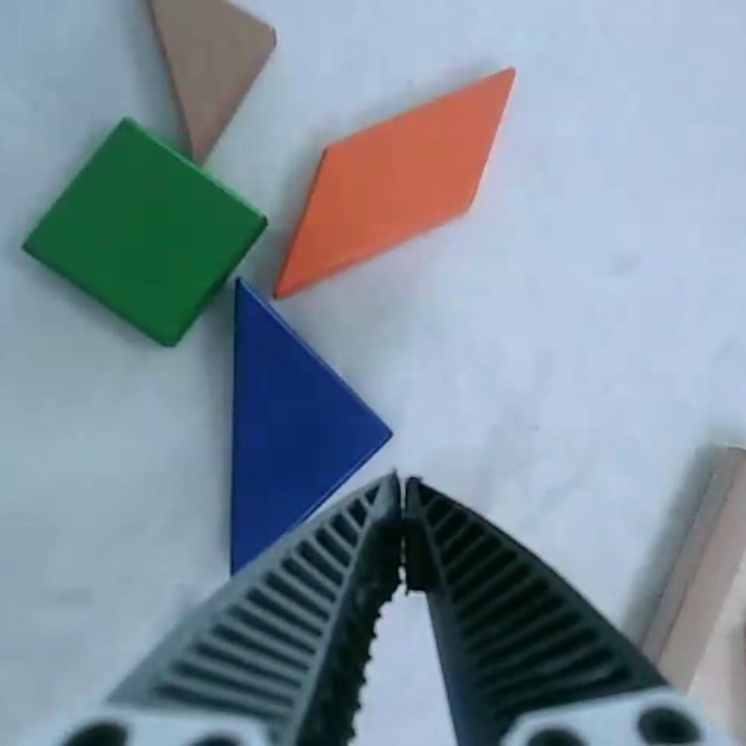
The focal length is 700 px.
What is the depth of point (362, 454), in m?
0.153
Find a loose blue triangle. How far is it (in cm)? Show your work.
Location: (288, 421)
Opposite edges: (231, 425), (388, 428)
Size in the image = sqrt((388 - 231)^2 + (428 - 425)^2) = 157 px
Real size ≈ 3.3 cm
Depth = focal length * real size / size in the image = 700 * 3.3 / 157 = 14.7 cm
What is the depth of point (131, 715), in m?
0.075
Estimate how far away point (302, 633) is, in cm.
9.0
